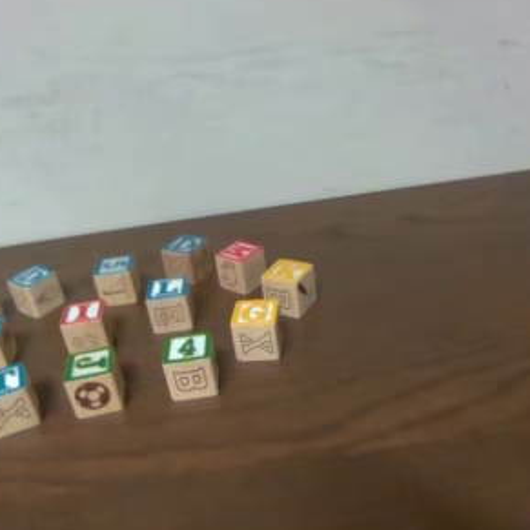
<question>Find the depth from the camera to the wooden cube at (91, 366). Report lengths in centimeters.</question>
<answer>It's about 36.8 centimeters away.</answer>
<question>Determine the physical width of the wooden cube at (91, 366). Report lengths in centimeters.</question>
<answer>My estimate is 3.3 centimeters.</answer>
